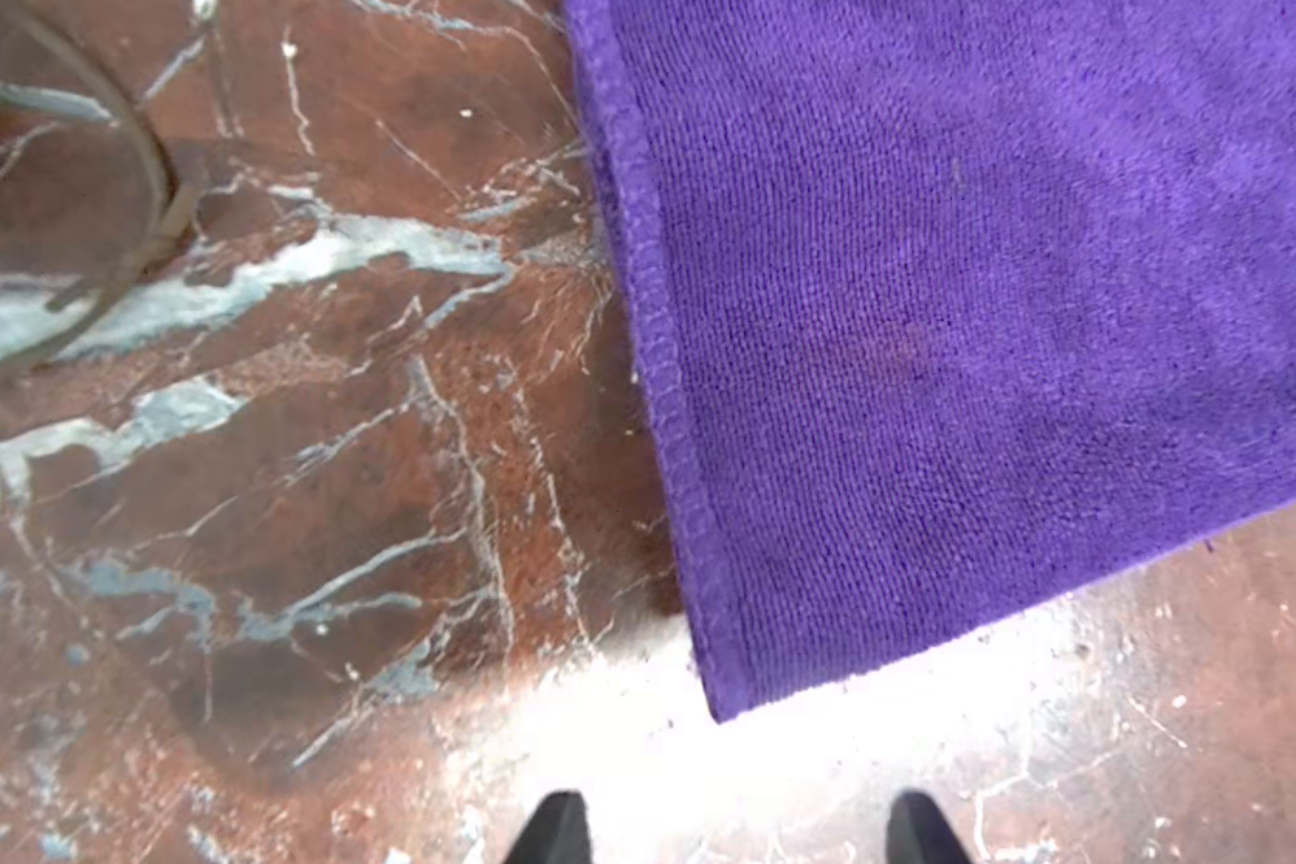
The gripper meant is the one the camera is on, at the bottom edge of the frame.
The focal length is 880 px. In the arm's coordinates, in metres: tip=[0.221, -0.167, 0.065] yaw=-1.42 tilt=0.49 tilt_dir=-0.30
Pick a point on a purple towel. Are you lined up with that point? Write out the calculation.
Purple towel: at (1104, 241)
Spot straight below the gripper: (652, 650)
Gap right in the image ≈ 0.079 m
Gap up in the image ≈ 0.067 m
Image right, in the arm's axes = (cos(yaw), sin(yaw)) = (cos(-1.42), sin(-1.42)) = (0.150, -0.989)
Image up, in the arm's axes = (-sin(yaw), cos(yaw)) = (0.989, 0.150)
Move = gap right * image right + gap up * image up = 0.079 * (0.150, -0.989) + 0.067 * (0.989, 0.150) = (0.078, -0.068) m
Goal = tip + move = (0.221, -0.167) + (0.078, -0.068) = (0.299, -0.235) m
Length of the move = sqrt(0.078^2 + (-0.068)^2) = 0.103 m
Lined up (within 0.02 m)? 0.103 >= 0.02, so no
